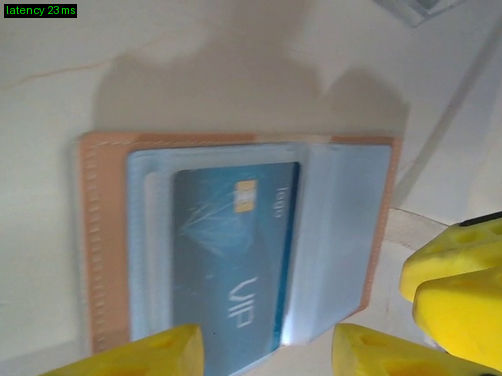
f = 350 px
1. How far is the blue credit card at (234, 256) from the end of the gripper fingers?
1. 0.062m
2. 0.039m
2.
